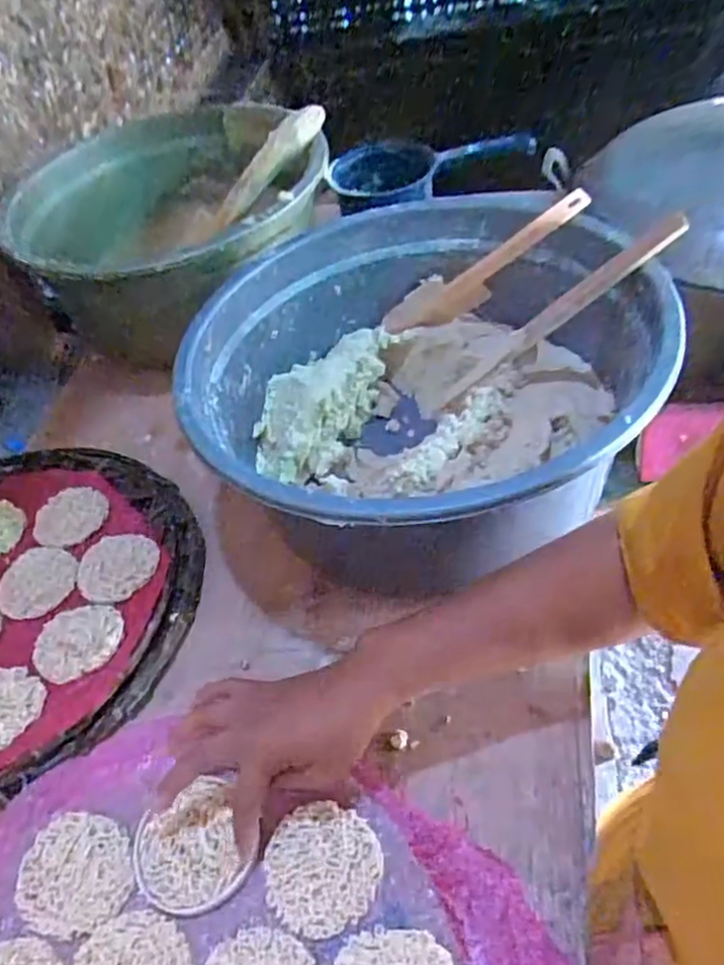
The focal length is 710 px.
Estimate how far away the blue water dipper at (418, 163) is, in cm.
90.6
